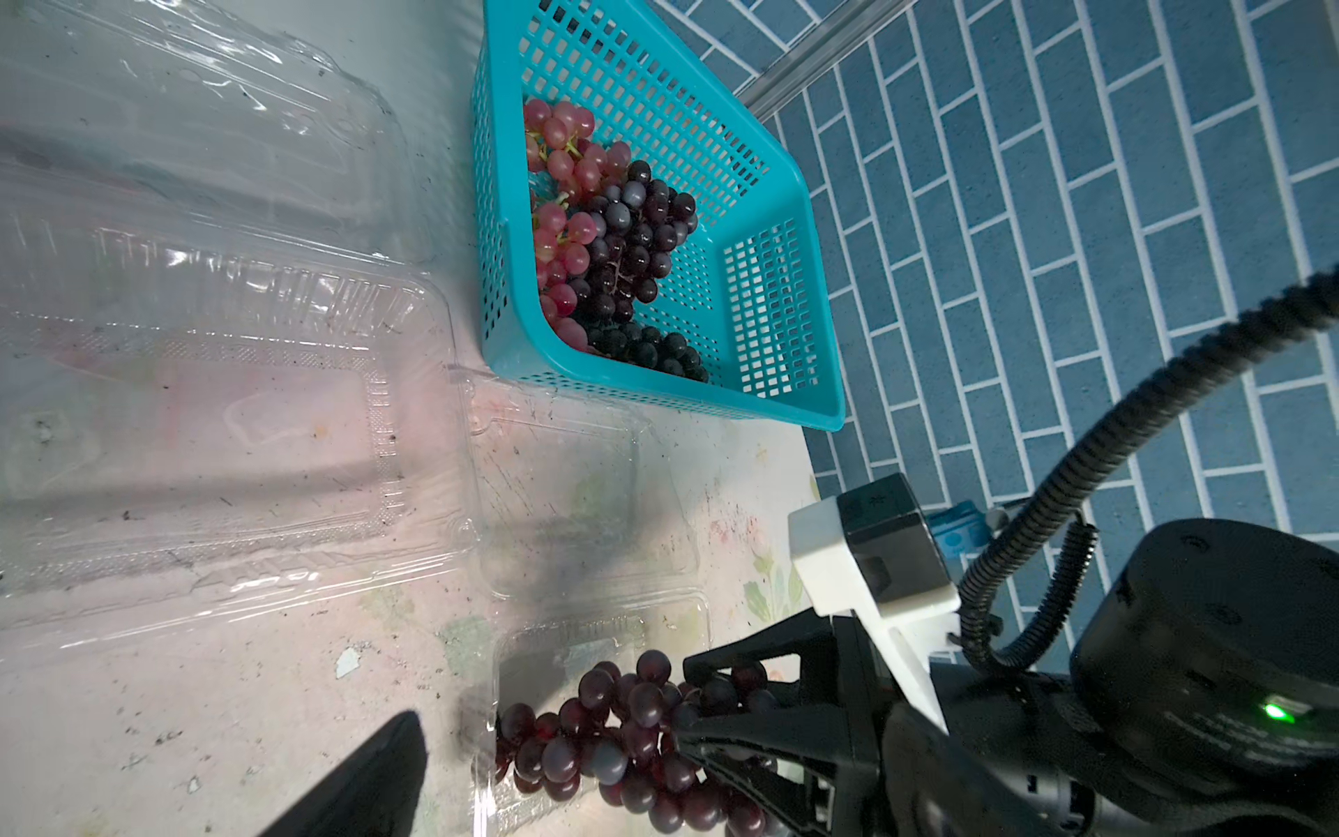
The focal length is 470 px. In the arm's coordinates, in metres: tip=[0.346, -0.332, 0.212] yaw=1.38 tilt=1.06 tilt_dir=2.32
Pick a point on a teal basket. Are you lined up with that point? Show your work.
Teal basket: at (597, 54)
Going straight down, the gripper lands at: (357, 655)
Error right in the image ≈ 0.065 m
Error up in the image ≈ 0.370 m
Image right, in the arm's axes = (cos(yaw), sin(yaw)) = (cos(1.38), sin(1.38)) = (0.190, 0.982)
Image up, in the arm's axes = (-sin(yaw), cos(yaw)) = (-0.982, 0.190)
Move = error right × image right + error up × image up = 0.065 × (0.190, 0.982) + 0.370 × (-0.982, 0.190) = (-0.351, 0.134) m
Target = tip + move = (0.346, -0.332) + (-0.351, 0.134) = (-0.005, -0.198) m
Distance to move = √((-0.351)² + 0.134²) = 0.376 m
Lined up (within 0.02 m)? 0.376 ≥ 0.02, so no
